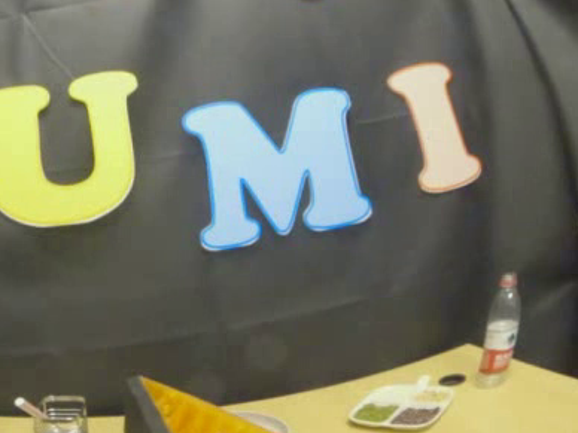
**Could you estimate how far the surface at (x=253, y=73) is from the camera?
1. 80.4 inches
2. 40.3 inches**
2. 40.3 inches

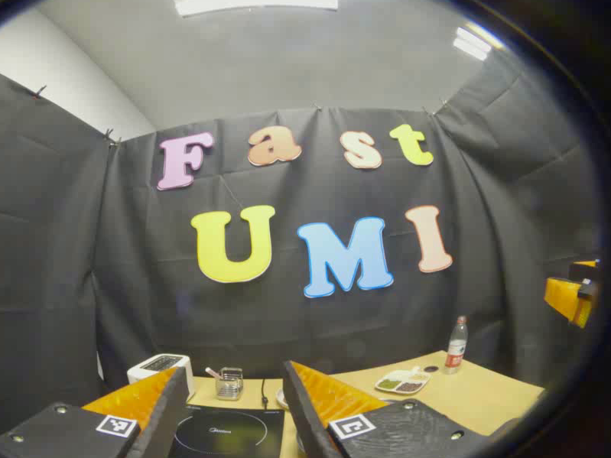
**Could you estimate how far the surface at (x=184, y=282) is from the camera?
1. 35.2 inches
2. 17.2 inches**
1. 35.2 inches

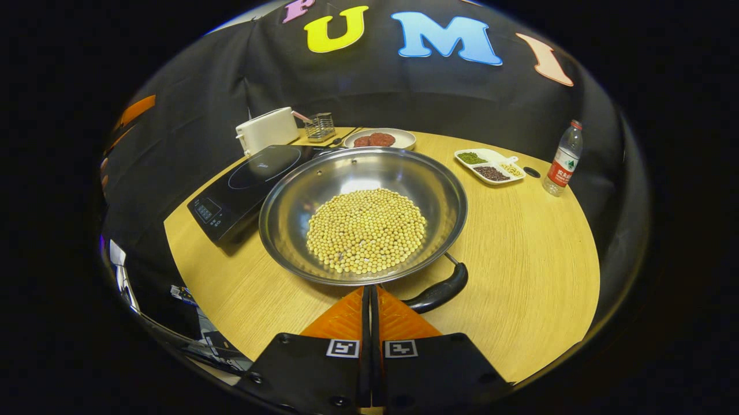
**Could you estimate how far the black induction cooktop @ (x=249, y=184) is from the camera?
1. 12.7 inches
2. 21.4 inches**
1. 12.7 inches

